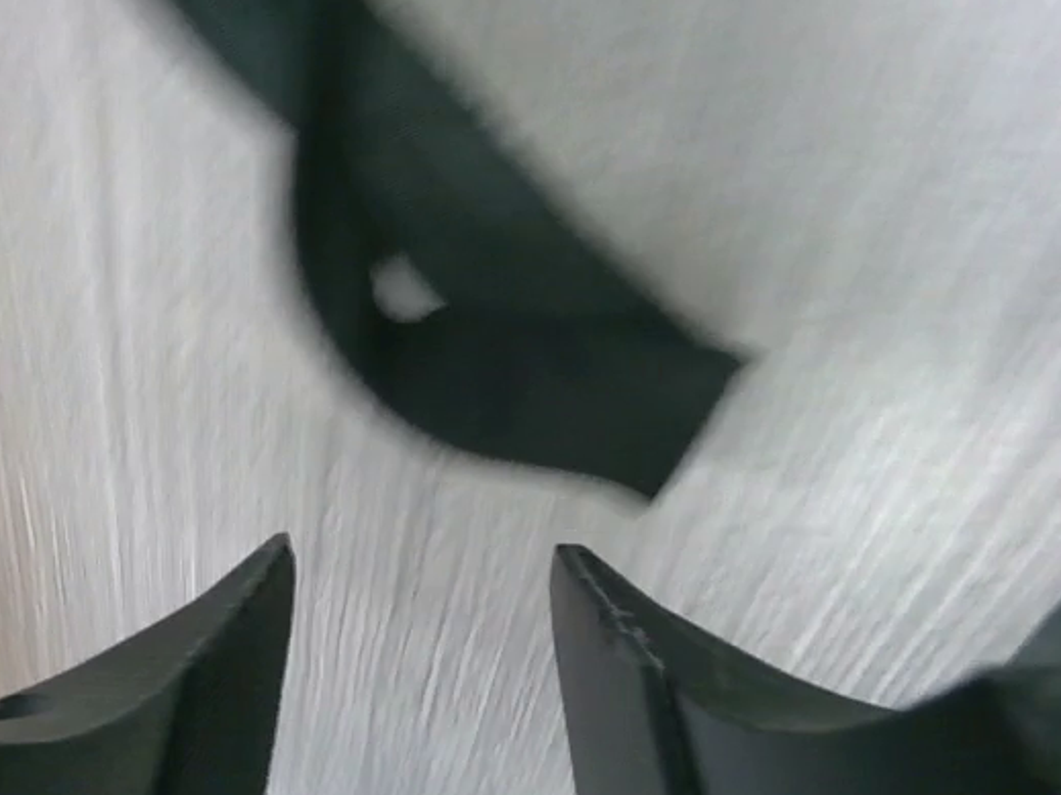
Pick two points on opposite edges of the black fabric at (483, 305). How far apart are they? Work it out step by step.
Real size: about 14.4 cm
Endpoints: (174, 1), (663, 483)
Apparent size = sqrt((663 - 174)^2 + (483 - 1)^2) = 687 px
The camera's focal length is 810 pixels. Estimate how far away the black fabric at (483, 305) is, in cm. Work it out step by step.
Distance = focal length * real size / apparent size = 810 * 14.4 / 687 = 17.0 cm
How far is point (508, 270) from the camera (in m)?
0.166
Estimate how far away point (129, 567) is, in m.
0.264
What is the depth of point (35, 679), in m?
0.327
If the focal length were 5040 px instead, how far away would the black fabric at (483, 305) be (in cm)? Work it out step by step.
Distance = focal length * real size / apparent size = 5040 * 14.4 / 687 = 105.6 cm
